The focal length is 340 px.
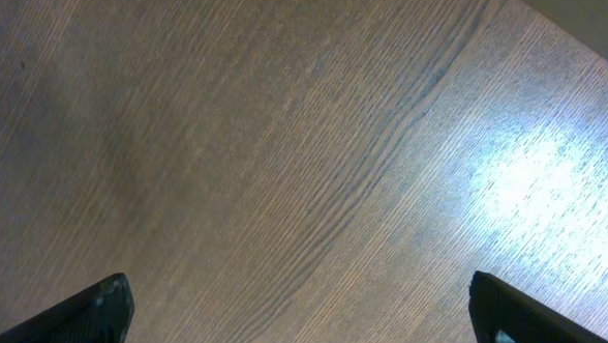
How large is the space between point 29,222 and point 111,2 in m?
0.200

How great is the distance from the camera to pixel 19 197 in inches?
11.06

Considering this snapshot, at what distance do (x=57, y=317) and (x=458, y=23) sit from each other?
29.1 cm

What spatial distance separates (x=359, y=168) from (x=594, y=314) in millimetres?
227

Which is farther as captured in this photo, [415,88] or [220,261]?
[220,261]

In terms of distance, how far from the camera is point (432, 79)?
10.32 inches

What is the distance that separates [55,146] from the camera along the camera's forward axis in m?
0.275

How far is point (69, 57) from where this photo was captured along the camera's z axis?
267 millimetres

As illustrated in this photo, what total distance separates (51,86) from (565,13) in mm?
408

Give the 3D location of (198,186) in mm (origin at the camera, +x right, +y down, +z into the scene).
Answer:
(-88, 12, 276)

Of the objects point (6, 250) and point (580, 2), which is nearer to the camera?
point (580, 2)

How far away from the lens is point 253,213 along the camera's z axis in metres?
0.278

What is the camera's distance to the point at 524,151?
26.7cm

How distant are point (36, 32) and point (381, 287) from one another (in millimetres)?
354

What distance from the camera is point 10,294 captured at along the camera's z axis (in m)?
0.291

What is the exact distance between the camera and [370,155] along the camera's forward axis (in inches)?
10.64

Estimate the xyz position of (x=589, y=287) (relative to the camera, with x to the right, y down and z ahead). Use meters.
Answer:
(0.232, 0.094, 0.279)

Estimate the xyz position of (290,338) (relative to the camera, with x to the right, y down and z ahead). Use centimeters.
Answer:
(-1.2, 14.5, 29.1)

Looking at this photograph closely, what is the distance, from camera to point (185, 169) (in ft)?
0.903

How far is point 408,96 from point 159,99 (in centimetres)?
20.0
